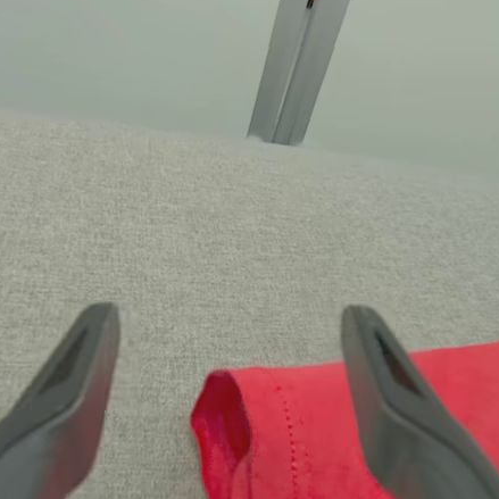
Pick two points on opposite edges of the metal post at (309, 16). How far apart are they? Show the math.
Real size ~ 7.6 cm
Opposite edges: (277, 6), (340, 27)
Size in pixels = sqrt((340 - 277)**2 + (27 - 6)**2) = 66 px
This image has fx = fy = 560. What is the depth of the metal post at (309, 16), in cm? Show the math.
Depth = focal length * real size / size in pixels = 560 * 7.6 / 66 = 64.5 cm
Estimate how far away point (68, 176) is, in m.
0.291
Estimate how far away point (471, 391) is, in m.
0.218
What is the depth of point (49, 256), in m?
0.237
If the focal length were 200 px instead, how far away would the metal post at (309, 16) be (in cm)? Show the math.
Depth = focal length * real size / size in pixels = 200 * 7.6 / 66 = 23.0 cm
